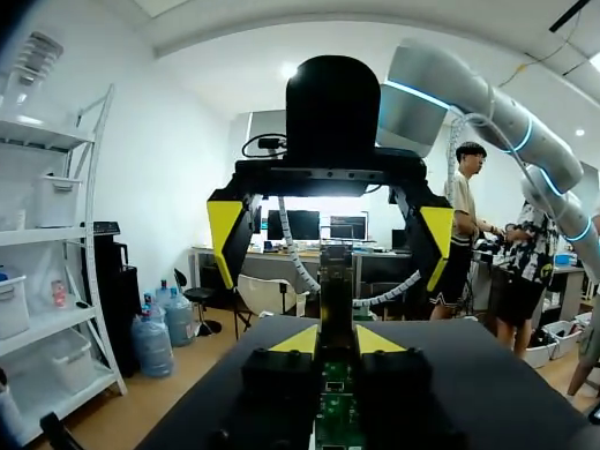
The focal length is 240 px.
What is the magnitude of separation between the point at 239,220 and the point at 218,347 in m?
2.030

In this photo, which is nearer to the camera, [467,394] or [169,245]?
[467,394]

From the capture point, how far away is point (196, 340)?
5.927 ft

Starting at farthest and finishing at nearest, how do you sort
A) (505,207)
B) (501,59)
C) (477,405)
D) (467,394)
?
(505,207) → (501,59) → (467,394) → (477,405)

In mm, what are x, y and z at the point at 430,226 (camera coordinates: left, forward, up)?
(-65, 109, 0)

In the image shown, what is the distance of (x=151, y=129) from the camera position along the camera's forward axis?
6.115 ft

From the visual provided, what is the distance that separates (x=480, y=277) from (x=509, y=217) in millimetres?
1212

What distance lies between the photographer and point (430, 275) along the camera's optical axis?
9.8 cm

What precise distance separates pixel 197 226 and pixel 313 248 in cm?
139.7

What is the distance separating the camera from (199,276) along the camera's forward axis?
264.9cm

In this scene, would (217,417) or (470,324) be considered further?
(470,324)

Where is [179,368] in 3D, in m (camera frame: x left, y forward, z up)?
(0.907, 1.360, -0.990)

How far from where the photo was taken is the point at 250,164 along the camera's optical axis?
0.566ft

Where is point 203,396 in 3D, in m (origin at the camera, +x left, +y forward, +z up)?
(0.179, 0.318, -0.286)

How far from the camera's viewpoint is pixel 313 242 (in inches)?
108.73

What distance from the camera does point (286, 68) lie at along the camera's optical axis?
2142 mm

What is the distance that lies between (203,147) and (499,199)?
3.800 meters

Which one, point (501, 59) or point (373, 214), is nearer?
point (501, 59)

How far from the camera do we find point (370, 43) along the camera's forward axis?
1624 millimetres

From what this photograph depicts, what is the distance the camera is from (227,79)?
2.291 metres

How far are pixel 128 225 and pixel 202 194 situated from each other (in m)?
1.190

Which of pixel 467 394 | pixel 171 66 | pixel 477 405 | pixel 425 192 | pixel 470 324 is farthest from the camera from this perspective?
pixel 171 66

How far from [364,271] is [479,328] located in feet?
6.537
